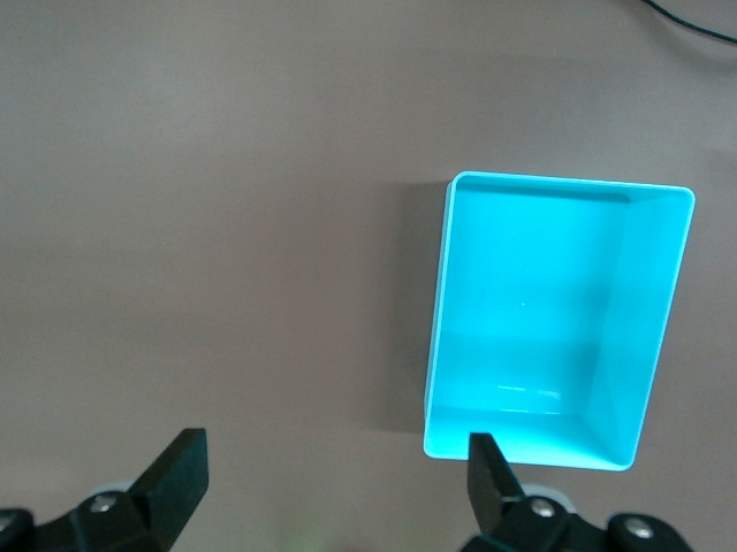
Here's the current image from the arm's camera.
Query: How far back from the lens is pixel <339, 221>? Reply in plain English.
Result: Close to 0.550 metres.
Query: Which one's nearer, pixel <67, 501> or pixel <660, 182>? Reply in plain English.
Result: Pixel <660, 182> sits closer.
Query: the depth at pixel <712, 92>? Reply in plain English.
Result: Close to 0.507 metres.
